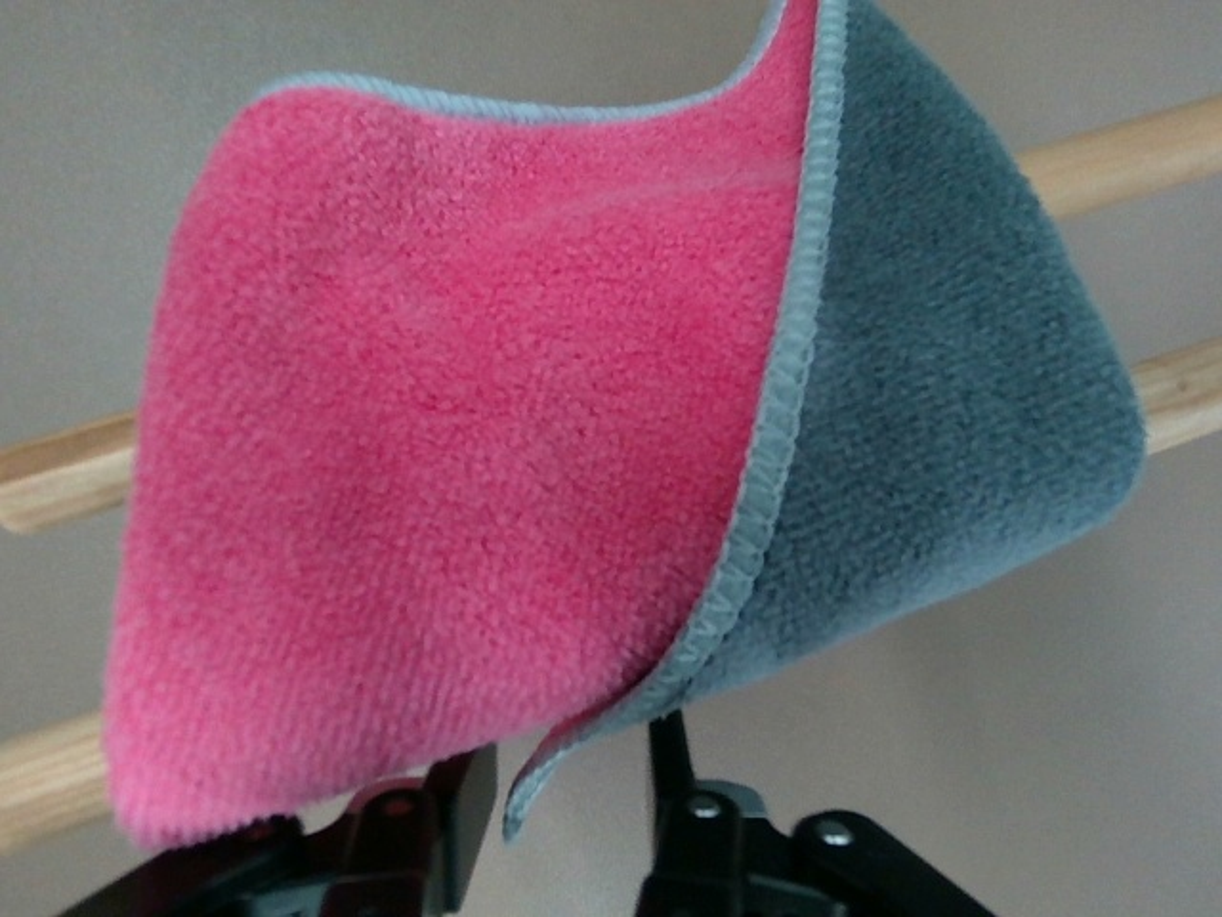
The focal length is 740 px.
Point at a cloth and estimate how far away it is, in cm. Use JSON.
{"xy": [480, 440], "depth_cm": 10.2}
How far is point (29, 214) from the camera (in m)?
0.204
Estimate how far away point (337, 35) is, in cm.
20.9
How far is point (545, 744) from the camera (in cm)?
11.2
